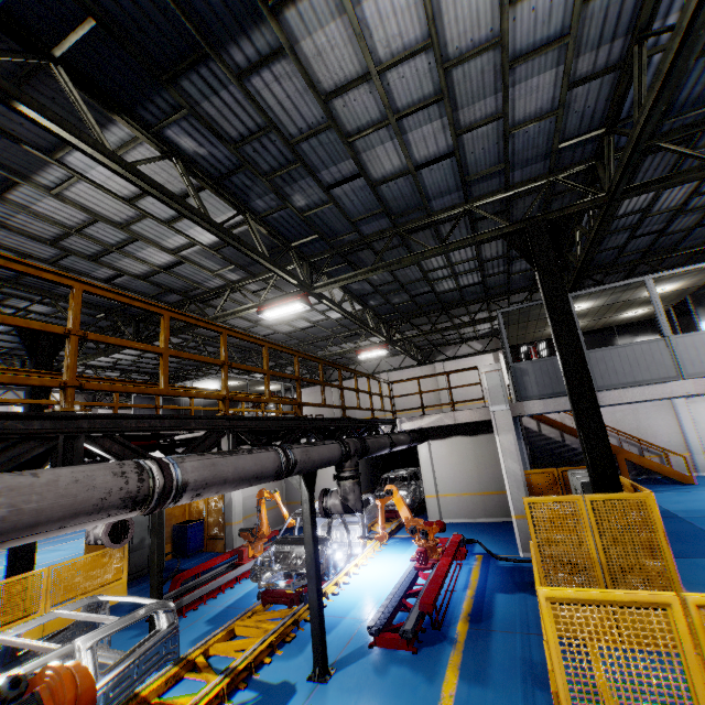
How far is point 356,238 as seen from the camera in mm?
10031

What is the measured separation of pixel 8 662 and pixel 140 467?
4068 mm

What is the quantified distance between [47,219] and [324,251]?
6.48 m

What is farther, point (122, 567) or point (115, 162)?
point (122, 567)

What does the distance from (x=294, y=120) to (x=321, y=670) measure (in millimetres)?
9256

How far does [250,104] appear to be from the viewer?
19.0 ft

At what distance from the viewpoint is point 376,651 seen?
6.25 m

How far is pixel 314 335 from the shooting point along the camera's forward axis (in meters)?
18.4

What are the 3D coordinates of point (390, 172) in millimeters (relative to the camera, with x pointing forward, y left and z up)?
(7668, -827, 3918)

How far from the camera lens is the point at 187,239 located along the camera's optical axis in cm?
905

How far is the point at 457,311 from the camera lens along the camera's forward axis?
17344mm

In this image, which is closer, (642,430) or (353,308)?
(353,308)

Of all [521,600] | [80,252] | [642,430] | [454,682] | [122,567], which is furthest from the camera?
[642,430]

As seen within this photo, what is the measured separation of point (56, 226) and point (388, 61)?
25.8 feet

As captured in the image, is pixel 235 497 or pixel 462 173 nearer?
pixel 462 173

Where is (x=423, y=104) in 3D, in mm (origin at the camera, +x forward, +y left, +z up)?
(6102, -1230, 4300)

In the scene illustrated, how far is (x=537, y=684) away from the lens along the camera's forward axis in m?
5.03

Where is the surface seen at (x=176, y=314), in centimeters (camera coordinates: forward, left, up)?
(454, 226, 49)

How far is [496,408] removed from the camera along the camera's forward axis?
10.6m

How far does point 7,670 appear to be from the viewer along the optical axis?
4.50m

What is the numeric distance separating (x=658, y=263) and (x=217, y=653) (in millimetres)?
19237

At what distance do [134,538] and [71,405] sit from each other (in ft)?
37.9

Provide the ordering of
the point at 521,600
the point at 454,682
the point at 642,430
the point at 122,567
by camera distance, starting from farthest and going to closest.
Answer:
the point at 642,430 > the point at 122,567 > the point at 521,600 > the point at 454,682
